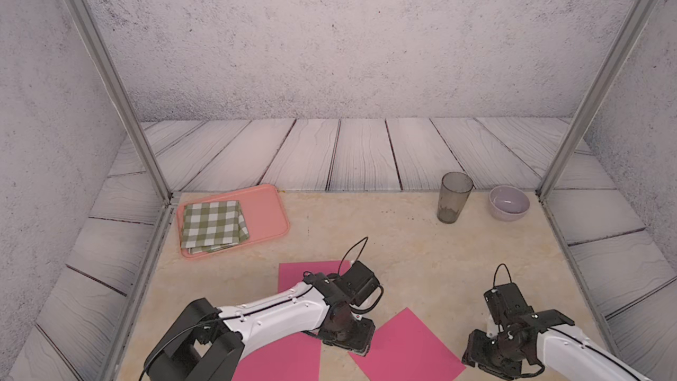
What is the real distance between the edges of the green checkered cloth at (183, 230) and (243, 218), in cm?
17.3
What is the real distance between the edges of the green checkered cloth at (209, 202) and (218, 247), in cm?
15.8
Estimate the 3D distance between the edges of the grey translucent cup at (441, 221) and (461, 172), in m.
0.15
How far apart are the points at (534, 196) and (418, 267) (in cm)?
48.0
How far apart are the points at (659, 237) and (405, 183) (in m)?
0.64
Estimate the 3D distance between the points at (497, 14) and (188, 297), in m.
0.99
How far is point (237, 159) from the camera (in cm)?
118.7
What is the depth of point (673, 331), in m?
0.81
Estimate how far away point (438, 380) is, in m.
0.87
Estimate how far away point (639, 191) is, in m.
0.89
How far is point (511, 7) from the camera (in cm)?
87.3
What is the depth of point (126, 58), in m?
0.95
